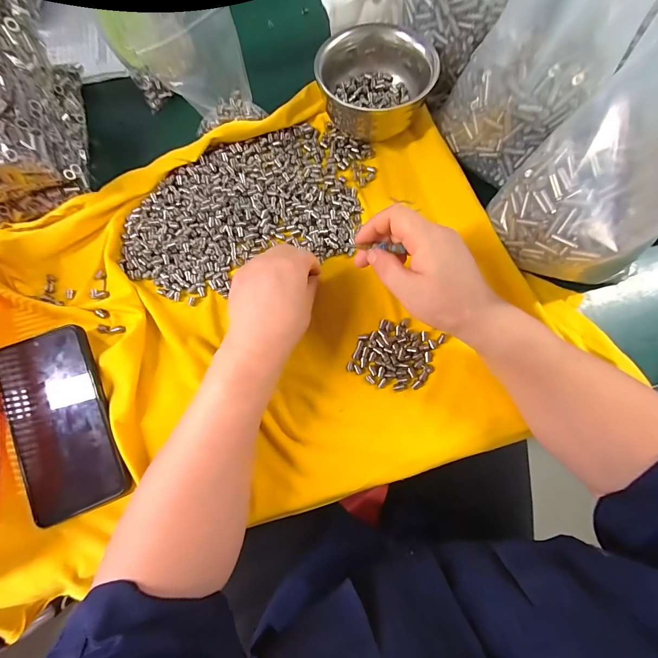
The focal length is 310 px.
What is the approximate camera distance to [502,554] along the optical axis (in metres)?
0.226

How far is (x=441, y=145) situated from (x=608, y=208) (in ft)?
0.571

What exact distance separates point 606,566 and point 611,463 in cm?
6.7

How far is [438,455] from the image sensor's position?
0.280 meters

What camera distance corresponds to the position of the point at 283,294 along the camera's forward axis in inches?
9.73

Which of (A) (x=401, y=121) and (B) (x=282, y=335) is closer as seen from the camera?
(B) (x=282, y=335)

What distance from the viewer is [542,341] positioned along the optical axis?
0.227m

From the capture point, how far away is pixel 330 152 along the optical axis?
36.3 cm

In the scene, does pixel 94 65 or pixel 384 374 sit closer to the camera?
pixel 384 374

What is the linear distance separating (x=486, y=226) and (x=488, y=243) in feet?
0.055

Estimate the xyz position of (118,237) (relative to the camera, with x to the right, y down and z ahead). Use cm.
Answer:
(-23.0, -10.0, 33.4)

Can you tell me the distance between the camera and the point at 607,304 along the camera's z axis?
0.311m

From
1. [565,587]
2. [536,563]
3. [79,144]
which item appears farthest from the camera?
[79,144]

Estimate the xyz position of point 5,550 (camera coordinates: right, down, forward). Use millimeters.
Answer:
(-277, 190, 262)

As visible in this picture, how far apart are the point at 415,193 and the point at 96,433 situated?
1.300 feet

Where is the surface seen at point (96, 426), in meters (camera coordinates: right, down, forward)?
(-0.208, 0.088, 0.274)

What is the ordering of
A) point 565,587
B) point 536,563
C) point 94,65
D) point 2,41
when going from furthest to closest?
point 94,65 > point 2,41 > point 536,563 > point 565,587

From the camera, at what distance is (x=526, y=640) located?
0.564ft

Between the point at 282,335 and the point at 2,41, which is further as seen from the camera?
the point at 2,41

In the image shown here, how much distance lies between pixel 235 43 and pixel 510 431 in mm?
562

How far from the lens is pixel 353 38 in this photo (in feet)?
1.012

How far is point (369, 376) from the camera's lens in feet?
0.954

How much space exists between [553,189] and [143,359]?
39.0 cm
